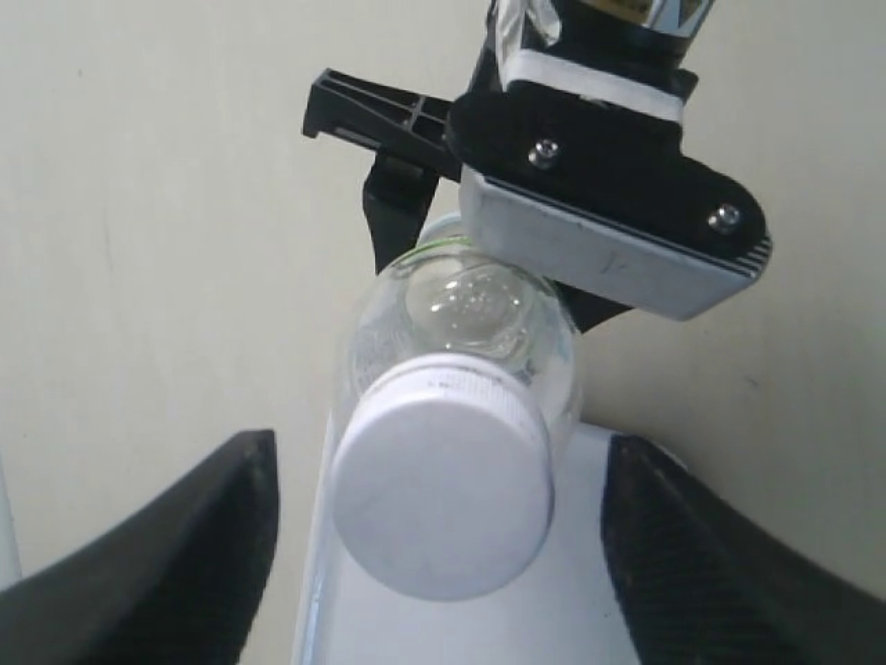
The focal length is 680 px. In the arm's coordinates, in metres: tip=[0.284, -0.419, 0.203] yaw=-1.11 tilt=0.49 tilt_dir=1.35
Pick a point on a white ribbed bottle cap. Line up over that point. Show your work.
White ribbed bottle cap: at (445, 492)
Going straight down, the gripper lands at: (449, 484)
Offset right in the picture: about 0.003 m
Offset up in the picture: about 0.002 m
Picture right, in the arm's axes = (cos(yaw), sin(yaw)) = (cos(-1.11), sin(-1.11)) = (0.445, -0.896)
Picture up, in the arm's axes = (-sin(yaw), cos(yaw)) = (0.896, 0.445)
Move = offset right * picture right + offset up * picture up = 0.003 * (0.445, -0.896) + 0.002 * (0.896, 0.445) = (0.003, -0.002) m
New position = tip + move = (0.284, -0.419) + (0.003, -0.002) = (0.287, -0.421) m
Distance to move = sqrt(0.003^2 + (-0.002)^2) = 0.004 m
Lined up before the move (within 0.02 m)? 0.004 < 0.02, so yes
